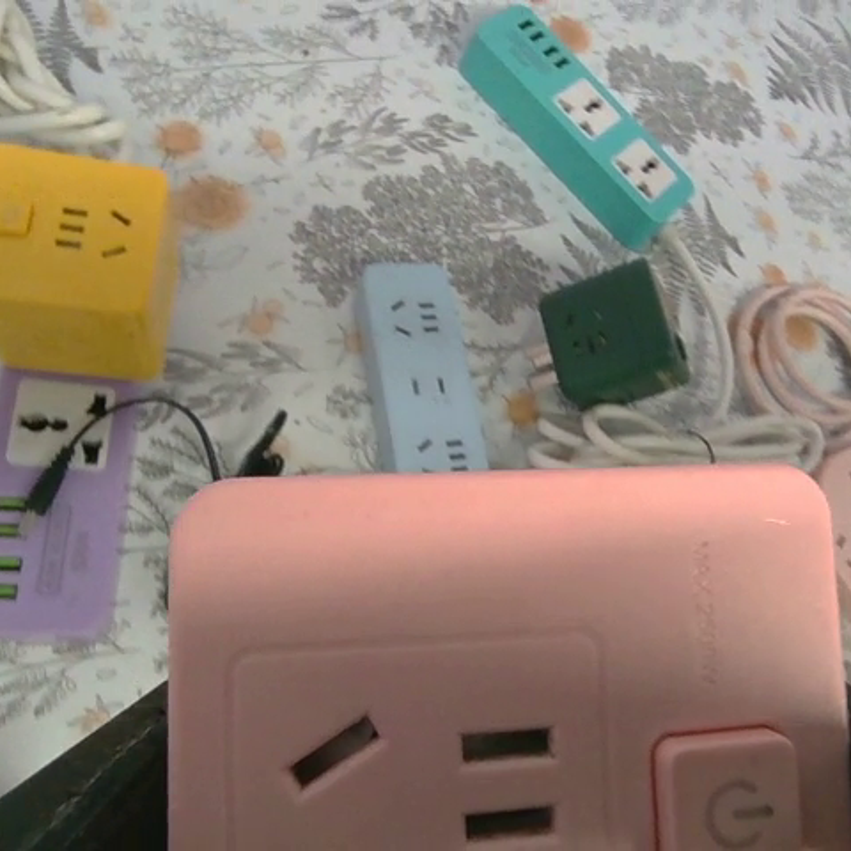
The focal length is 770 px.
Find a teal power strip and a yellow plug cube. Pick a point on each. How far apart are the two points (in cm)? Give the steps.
Teal power strip: at (523, 70), depth ~ 44.5 cm
Yellow plug cube: at (68, 256), depth ~ 25.2 cm
Offset across the image ~ 22.0 cm
Depth offset = 44.5 - 25.2 = 19.3 cm
Total distance = sqrt(offset across the image**2 + depth offset**2) = sqrt(22.0**2 + 19.3**2) = 29.3 cm
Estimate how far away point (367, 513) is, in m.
0.065
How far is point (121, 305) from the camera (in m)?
0.253
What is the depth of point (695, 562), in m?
0.068
